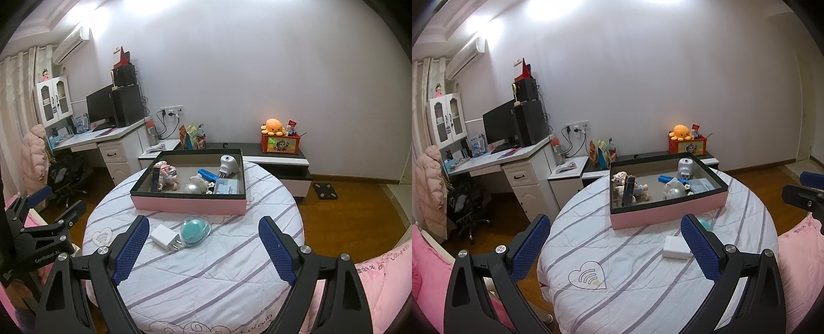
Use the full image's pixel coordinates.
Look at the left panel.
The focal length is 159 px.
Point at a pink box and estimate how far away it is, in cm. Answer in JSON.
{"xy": [188, 204], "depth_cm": 35.3}
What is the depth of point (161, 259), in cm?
26.7
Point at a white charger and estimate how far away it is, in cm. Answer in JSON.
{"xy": [165, 237], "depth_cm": 29.1}
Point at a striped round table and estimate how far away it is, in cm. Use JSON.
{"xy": [206, 277], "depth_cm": 22.9}
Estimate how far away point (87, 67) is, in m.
1.280
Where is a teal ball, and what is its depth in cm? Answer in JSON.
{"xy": [195, 230], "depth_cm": 29.5}
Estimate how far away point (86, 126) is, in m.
1.721
